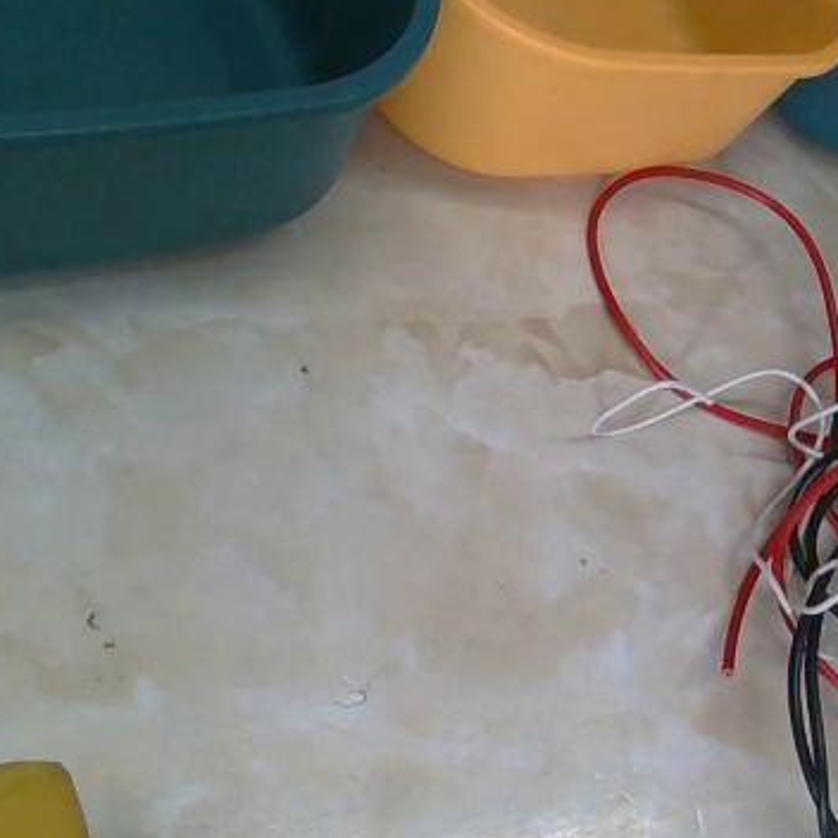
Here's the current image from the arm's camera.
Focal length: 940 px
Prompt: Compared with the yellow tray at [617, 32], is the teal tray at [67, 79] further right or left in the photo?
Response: Left.

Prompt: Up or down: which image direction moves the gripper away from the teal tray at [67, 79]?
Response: Down.

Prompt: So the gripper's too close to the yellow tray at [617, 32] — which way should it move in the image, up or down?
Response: Down.

